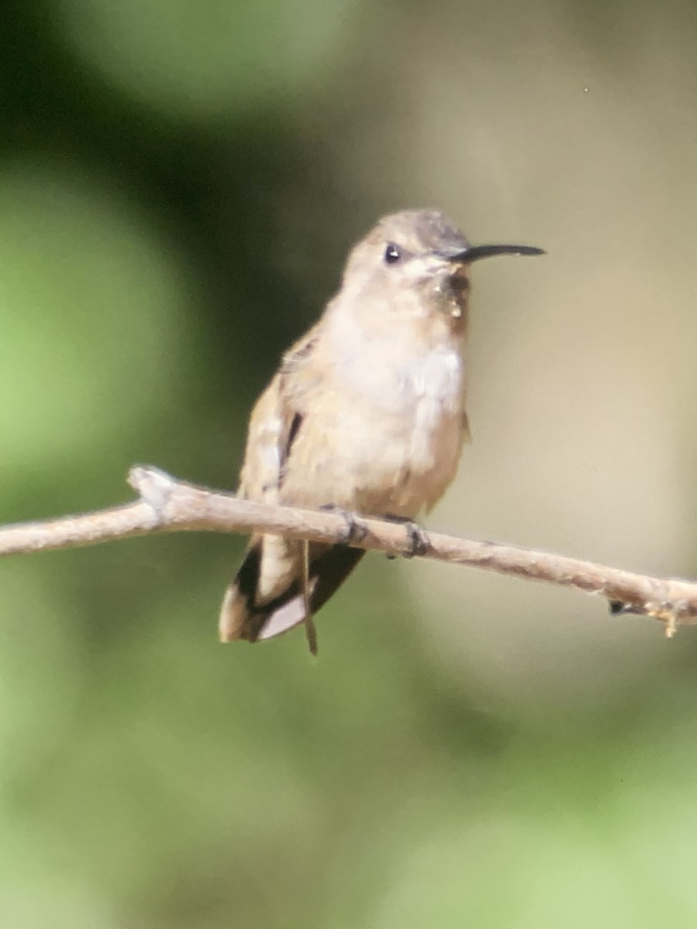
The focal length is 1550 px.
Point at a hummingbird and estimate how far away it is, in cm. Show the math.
Location: (361, 413)
Edge pixels: (252, 640), (446, 220)
Size in pixels = sqrt((446 - 252)^2 + (640 - 220)^2) = 463 px
Physical size: about 7.6 cm
Distance from the camera = focal length * physical size / size in pixels = 1550 * 7.6 / 463 = 25.4 cm
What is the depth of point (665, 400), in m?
0.28
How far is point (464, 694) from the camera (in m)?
0.28
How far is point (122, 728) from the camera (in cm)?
26.5
